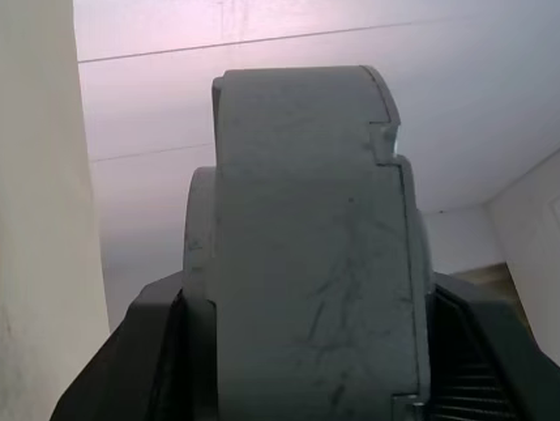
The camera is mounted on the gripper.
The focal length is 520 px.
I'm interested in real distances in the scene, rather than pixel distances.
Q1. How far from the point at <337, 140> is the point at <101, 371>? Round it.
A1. ~0.05 m

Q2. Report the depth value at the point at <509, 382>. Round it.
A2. ~0.07 m

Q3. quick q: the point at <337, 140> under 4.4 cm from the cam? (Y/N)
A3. N

